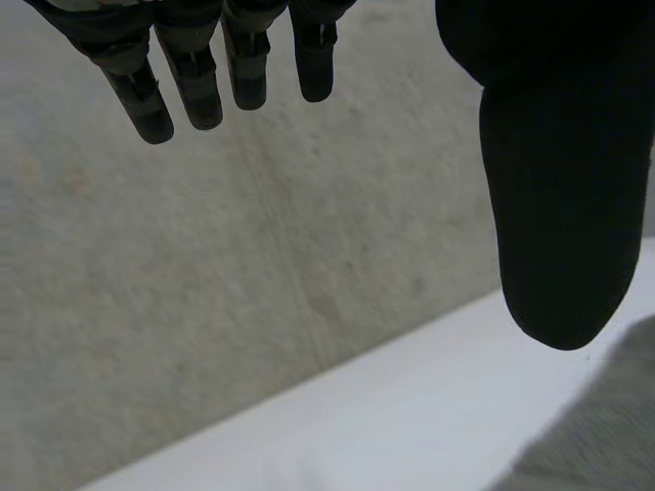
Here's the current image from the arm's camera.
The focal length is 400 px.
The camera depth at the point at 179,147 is 61.5 centimeters.
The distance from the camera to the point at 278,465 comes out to 42.4 centimeters.
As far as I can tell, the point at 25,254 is 54.2 centimeters from the camera.
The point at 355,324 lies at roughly 68.5 centimeters from the camera.
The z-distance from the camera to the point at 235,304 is 62.6 centimeters.
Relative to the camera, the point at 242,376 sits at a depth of 62.0 centimeters.
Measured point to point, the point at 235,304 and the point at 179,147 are 25.7 centimeters apart.
